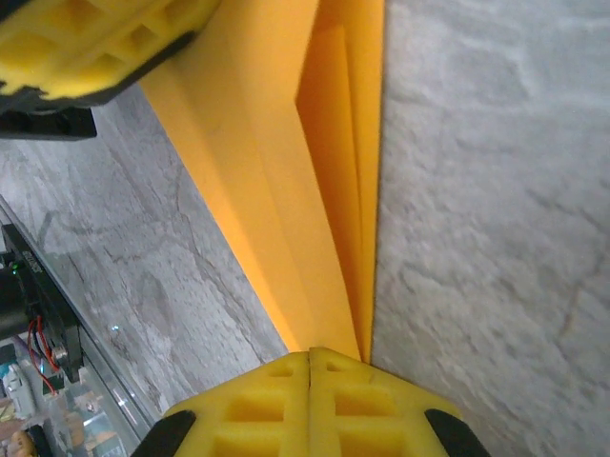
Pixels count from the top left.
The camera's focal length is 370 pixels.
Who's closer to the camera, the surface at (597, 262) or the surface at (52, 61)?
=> The surface at (597, 262) sits closer.
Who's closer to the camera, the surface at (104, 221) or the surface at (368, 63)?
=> The surface at (368, 63) sits closer.
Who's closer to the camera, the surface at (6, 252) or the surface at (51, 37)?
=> The surface at (51, 37) sits closer.
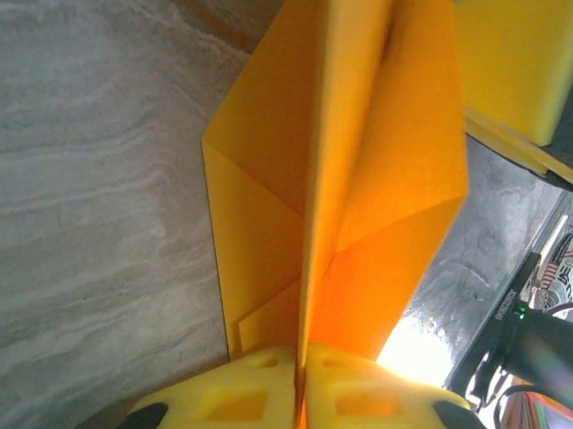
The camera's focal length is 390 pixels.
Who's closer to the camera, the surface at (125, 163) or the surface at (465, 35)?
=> The surface at (125, 163) sits closer.
